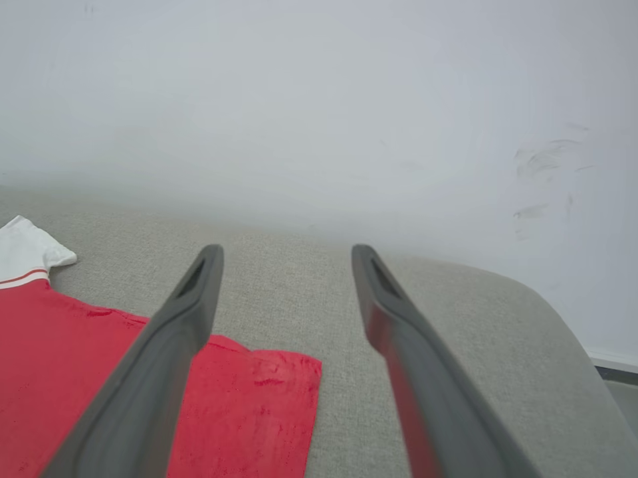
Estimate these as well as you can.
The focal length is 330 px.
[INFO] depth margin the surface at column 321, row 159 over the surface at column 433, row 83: 7.8 centimeters
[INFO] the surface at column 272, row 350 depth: 28.9 centimeters
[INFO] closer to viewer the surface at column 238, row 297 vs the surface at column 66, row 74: The surface at column 238, row 297
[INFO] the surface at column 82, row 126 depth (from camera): 57.6 centimeters
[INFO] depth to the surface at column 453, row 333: 35.1 centimeters
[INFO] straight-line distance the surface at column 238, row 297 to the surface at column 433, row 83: 40.4 centimeters
